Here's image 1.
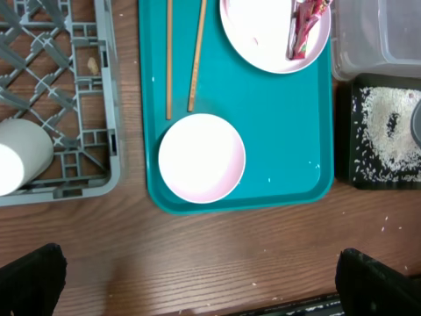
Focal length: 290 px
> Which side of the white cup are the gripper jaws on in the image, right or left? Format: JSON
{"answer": "right"}
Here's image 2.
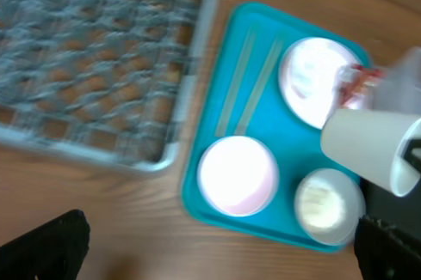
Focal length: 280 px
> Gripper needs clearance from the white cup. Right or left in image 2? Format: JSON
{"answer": "left"}
